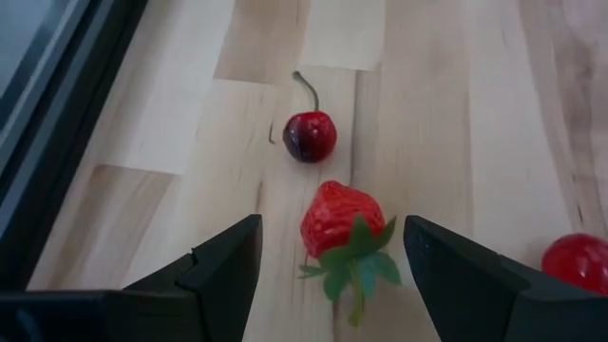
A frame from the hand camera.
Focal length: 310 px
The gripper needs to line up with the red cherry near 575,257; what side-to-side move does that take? Something like 0.085 m to the right.
